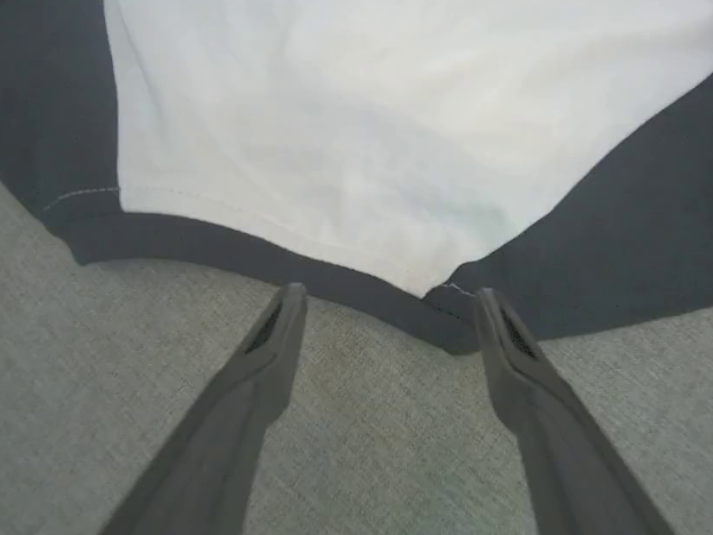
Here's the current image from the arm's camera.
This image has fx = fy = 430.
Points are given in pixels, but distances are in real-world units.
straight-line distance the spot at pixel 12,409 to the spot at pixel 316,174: 13cm
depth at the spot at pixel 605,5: 16cm
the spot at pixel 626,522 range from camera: 5cm
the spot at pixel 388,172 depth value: 15cm
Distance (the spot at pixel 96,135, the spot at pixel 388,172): 11cm
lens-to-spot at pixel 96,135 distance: 16cm
